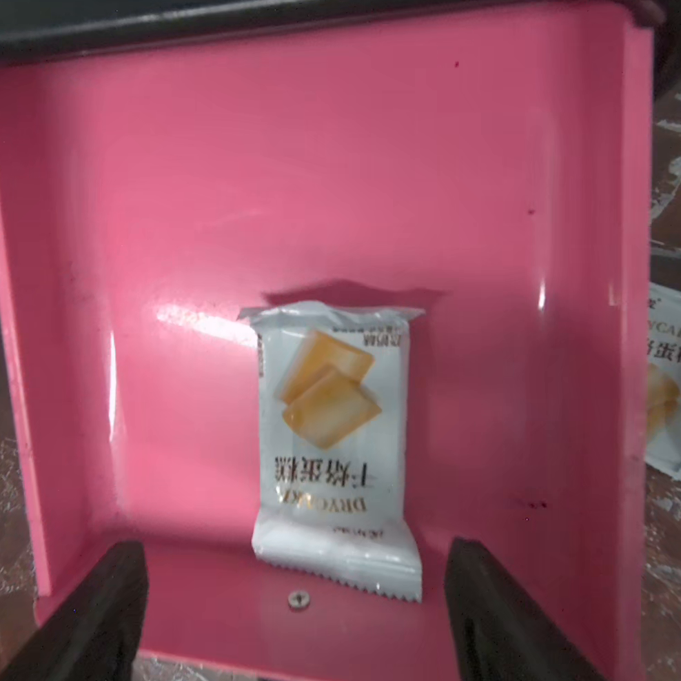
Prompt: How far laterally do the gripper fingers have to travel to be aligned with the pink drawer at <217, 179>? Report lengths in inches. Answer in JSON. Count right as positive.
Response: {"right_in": -1.0}

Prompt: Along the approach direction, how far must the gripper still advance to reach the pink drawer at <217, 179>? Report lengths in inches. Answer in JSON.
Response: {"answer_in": 3.6}

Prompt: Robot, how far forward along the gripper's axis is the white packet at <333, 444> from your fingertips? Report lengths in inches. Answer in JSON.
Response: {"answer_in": 1.7}

